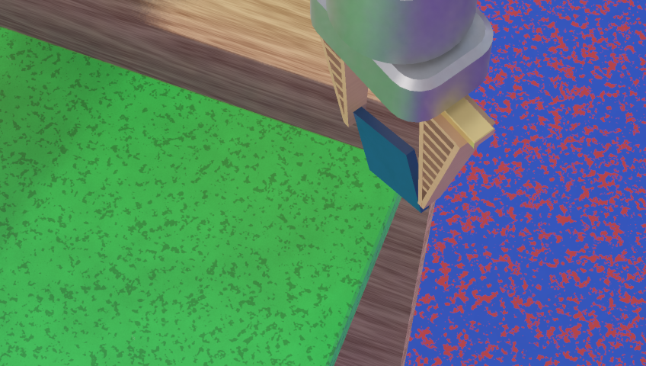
the tile near (389, 157) depth from viewpoint = 937 millimetres
the point at (385, 165) depth from viewpoint = 951 millimetres
the point at (315, 335) depth from viewpoint = 1030 millimetres
the point at (564, 32) depth from viewpoint = 1891 millimetres
